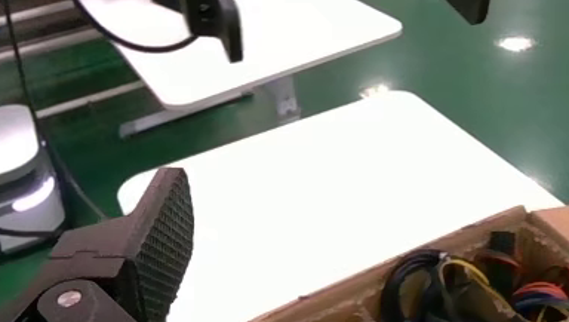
Estimate the camera's range to point (357, 282). No need to be exact.
=> 480 mm.
From this vantage point, how far off is point (129, 123)? No need to be exact.
=> 2089 mm.
i need the depth for point (101, 69)
No need to be exact.
=> 2431 mm.
What's the camera's distance to point (507, 226)? No need to be exact.
=> 502 mm.
From the camera, how far is point (439, 303)? No need to be exact.
=> 451 mm.
